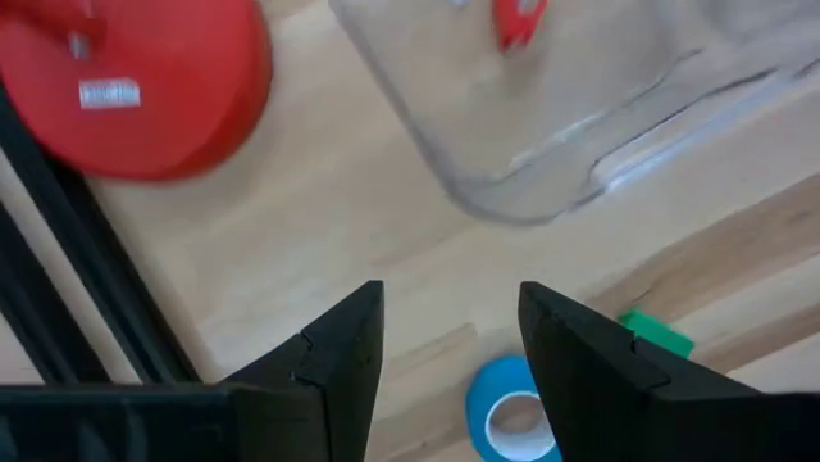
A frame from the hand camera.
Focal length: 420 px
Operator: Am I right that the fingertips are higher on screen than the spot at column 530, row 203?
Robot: no
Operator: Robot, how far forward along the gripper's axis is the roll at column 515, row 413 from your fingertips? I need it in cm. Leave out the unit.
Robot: 11.1
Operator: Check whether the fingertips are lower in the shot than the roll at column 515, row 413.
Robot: no
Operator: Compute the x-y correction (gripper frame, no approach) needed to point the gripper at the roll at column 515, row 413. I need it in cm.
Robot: right by 5.5, down by 14.0
